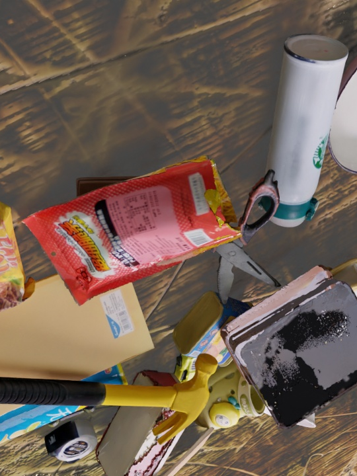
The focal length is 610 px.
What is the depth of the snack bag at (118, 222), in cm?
63.7
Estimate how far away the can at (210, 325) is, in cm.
86.5
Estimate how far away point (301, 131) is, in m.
0.656
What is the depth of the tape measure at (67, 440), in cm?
90.0
